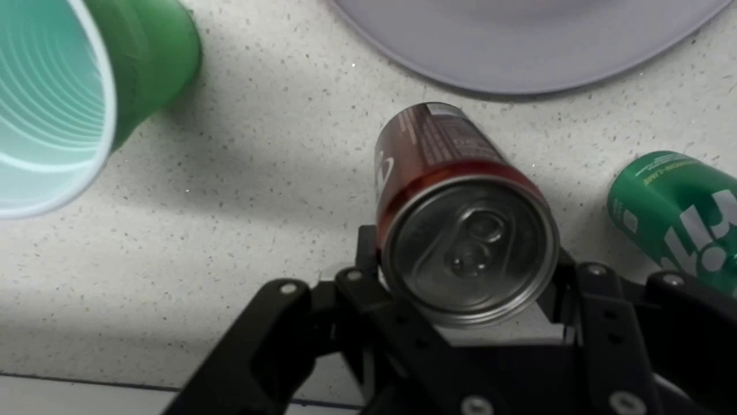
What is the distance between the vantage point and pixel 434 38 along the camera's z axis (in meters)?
0.22

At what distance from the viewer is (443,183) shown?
0.13 m

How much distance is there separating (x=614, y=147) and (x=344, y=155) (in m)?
0.16

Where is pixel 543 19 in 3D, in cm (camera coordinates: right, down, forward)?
(9.1, -9.9, 22.2)

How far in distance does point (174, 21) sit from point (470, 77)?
15.1 cm

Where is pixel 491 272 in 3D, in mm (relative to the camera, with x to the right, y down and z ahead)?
(39, 21, 137)

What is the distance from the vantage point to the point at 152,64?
0.513 feet

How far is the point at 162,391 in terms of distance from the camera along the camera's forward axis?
13.11 inches

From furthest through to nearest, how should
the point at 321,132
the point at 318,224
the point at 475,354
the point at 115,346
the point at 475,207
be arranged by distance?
the point at 115,346 → the point at 318,224 → the point at 321,132 → the point at 475,207 → the point at 475,354

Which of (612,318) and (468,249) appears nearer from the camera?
(612,318)

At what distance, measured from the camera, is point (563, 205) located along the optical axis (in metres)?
0.27

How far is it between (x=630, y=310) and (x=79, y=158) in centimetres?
19.0

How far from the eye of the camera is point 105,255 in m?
0.29

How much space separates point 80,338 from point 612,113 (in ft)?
1.30

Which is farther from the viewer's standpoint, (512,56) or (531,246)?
(512,56)

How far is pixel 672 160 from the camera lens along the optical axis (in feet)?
0.78

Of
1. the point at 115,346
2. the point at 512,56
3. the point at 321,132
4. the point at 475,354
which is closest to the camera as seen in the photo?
the point at 475,354

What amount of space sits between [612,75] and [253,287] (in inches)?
10.21

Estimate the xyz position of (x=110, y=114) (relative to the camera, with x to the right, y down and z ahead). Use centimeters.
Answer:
(-7.5, -2.7, 12.2)

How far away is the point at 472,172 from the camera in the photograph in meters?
0.13

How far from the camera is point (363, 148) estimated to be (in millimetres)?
254

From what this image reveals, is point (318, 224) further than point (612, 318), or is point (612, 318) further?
point (318, 224)

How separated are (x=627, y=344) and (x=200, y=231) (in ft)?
0.83
